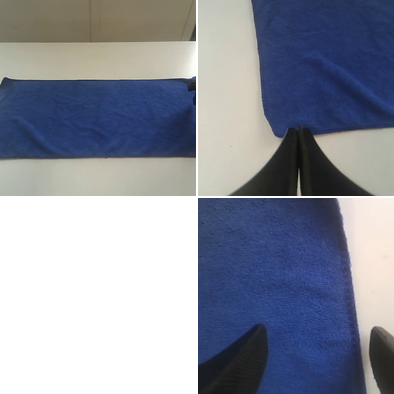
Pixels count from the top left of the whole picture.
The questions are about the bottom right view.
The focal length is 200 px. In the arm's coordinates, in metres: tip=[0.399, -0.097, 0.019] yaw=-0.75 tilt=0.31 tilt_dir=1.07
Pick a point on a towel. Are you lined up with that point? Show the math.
Towel: pixel (269, 259)
Spot straight below the gripper: (318, 335)
Gap right in the image ≈ -0.033 m
Gap up in the image ≈ 0.049 m
Image right, in the arm's axes = (cos(yaw), sin(yaw)) = (cos(-0.75), sin(-0.75)) = (0.732, -0.682)
Image up, in the arm's axes = (-sin(yaw), cos(yaw)) = (0.682, 0.732)
Move = gap right × image right + gap up × image up = -0.033 × (0.732, -0.682) + 0.049 × (0.682, 0.732) = (0.009, 0.058) m
New position = tip + move = (0.399, -0.097) + (0.009, 0.058) = (0.408, -0.039) m
Length of the move = √(0.009² + 0.058²) = 0.059 m
Lined up (within 0.02 m)? 0.059 ≥ 0.02, so no
